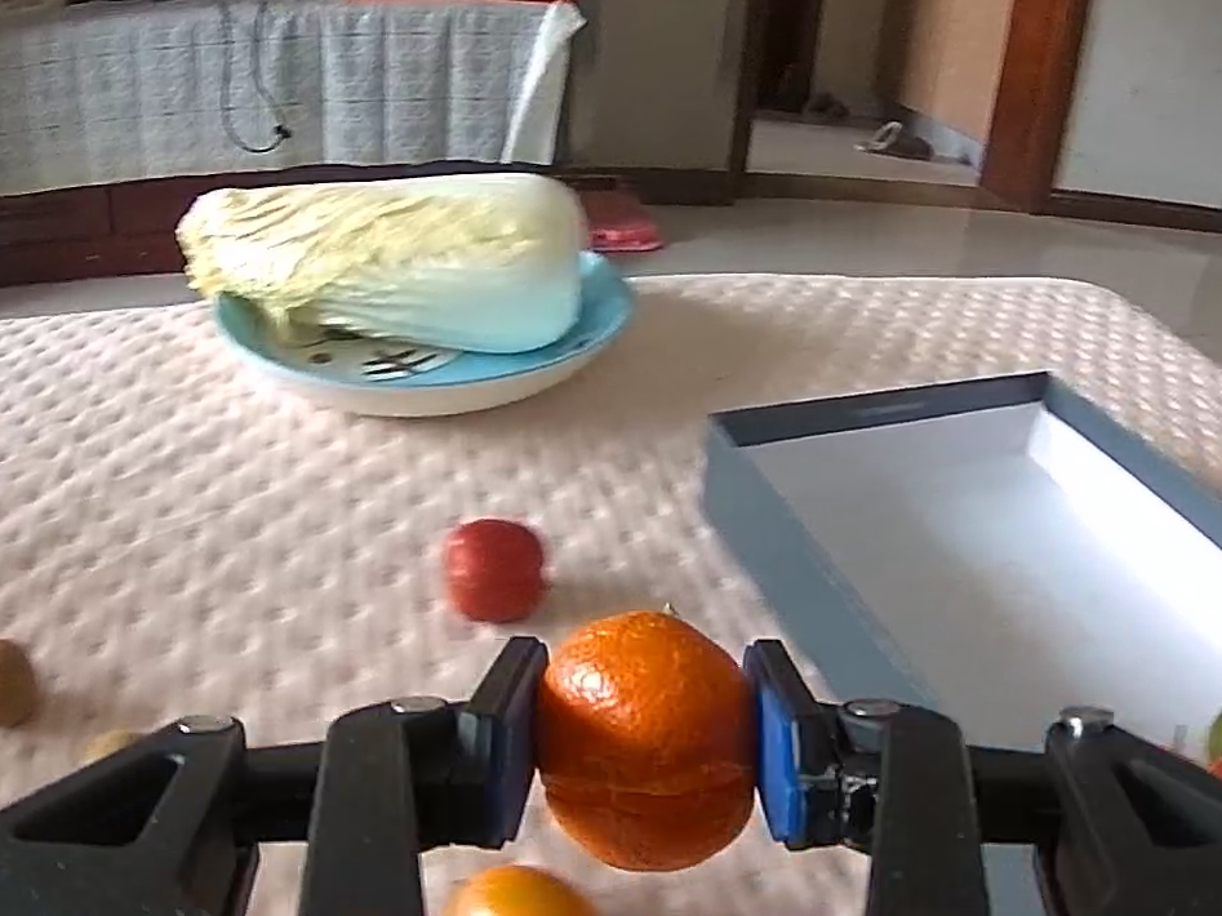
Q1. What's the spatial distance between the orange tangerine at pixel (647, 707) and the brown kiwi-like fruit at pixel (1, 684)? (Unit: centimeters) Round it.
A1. ~22 centimeters

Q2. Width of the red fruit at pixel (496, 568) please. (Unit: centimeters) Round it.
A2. ~3 centimeters

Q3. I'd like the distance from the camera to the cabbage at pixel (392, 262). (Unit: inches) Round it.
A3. ~16 inches

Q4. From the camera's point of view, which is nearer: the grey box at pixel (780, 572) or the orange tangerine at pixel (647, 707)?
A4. the orange tangerine

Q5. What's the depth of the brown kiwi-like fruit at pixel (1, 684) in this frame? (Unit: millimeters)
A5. ~232 millimeters

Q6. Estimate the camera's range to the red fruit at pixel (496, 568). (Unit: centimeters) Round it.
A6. ~30 centimeters

